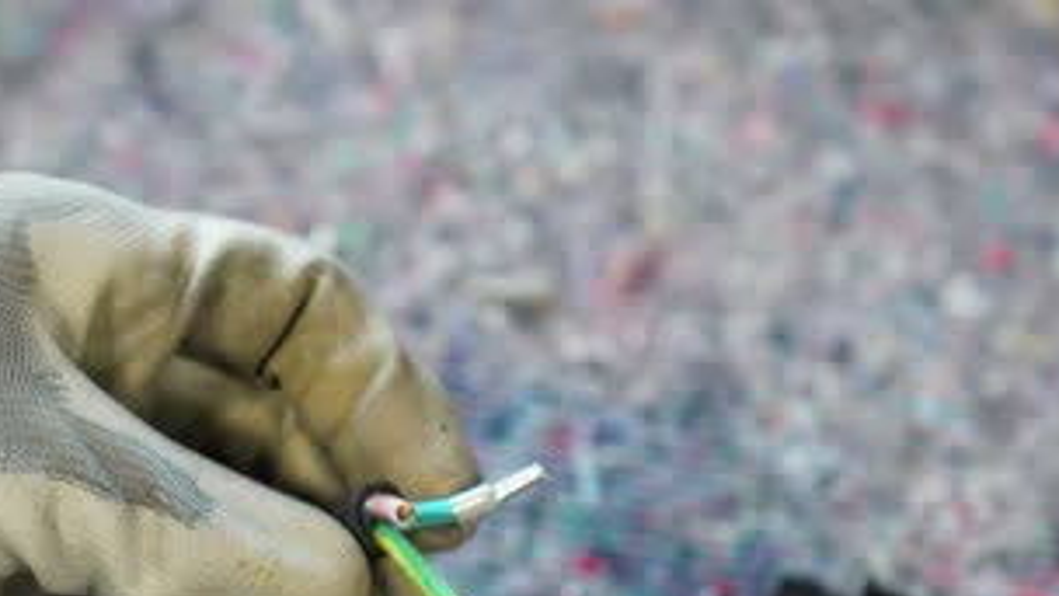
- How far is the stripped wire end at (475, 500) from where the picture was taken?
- 16 in.
